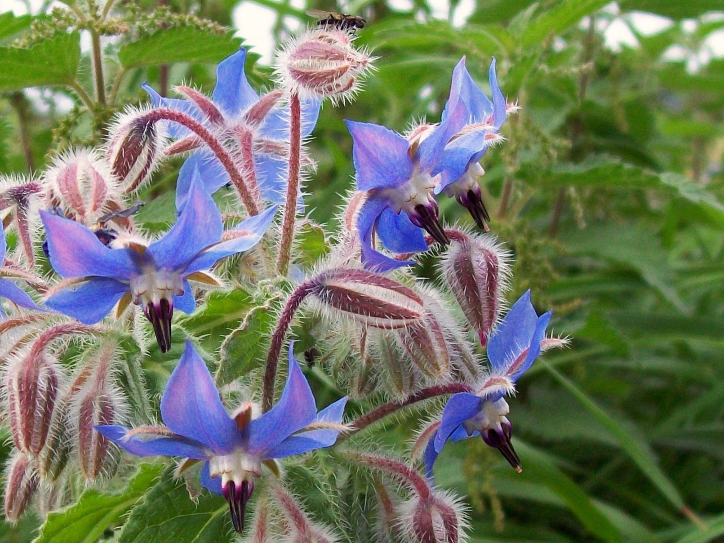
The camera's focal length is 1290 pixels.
### From the blue borage flower near (x=232, y=433), how far is the black stamen cone near (x=161, y=322) in m? Reply in plain English.
The distance separating the blue borage flower near (x=232, y=433) and the black stamen cone near (x=161, y=322) is roughly 0.013 meters.

### How far does the camera sit from the reddish hairy stem near (x=290, y=189) in m? Reply in plain English.
The photo places the reddish hairy stem near (x=290, y=189) at a depth of 0.146 meters.

### How far from the point at (x=521, y=354) is the reddish hairy stem near (x=290, y=189) in m? Reply in plain English.
The reddish hairy stem near (x=290, y=189) and the point at (x=521, y=354) are 0.032 meters apart.

